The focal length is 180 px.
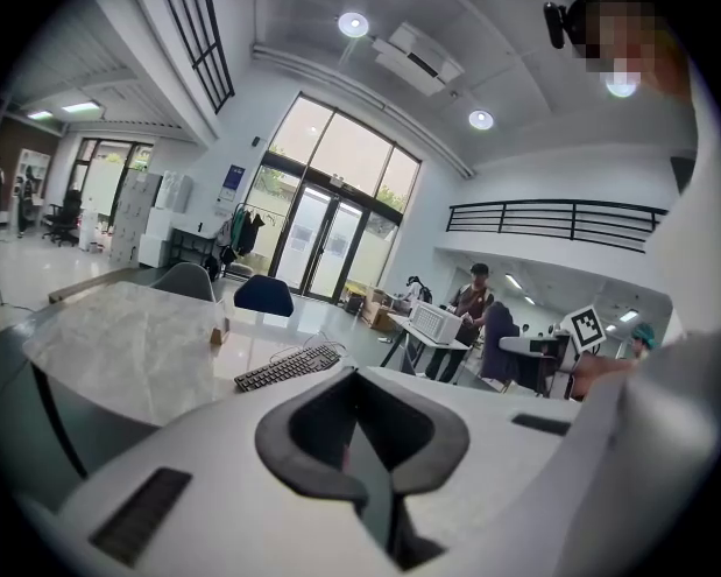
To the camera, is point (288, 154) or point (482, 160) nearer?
point (288, 154)

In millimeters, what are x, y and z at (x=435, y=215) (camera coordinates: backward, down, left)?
(-4209, -1911, -1962)

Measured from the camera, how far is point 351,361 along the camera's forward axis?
759mm

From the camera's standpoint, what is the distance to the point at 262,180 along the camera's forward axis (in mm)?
2876

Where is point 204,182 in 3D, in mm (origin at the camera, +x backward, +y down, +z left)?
(-2178, -1888, 2784)

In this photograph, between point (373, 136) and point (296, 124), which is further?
point (373, 136)

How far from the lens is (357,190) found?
3.65 m

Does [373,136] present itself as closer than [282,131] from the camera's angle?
No

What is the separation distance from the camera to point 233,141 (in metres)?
2.16

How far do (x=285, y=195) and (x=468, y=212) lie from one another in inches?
171.37

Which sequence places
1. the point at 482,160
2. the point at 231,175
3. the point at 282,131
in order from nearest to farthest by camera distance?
the point at 231,175 → the point at 282,131 → the point at 482,160

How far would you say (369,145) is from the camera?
135.65 inches

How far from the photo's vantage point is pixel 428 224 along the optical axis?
419.6 centimetres

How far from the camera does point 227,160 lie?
7.362 ft

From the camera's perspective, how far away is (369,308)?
3.76 metres

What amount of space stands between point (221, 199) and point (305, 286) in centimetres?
242.0

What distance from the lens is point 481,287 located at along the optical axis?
77.29 inches

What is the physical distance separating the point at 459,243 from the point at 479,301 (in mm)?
2653

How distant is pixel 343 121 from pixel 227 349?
15.584ft

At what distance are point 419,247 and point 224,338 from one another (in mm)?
4395

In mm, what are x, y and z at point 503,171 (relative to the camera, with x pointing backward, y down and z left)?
(-3031, -2731, -3436)

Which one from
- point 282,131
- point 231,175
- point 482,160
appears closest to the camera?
point 231,175

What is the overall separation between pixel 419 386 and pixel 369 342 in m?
2.92
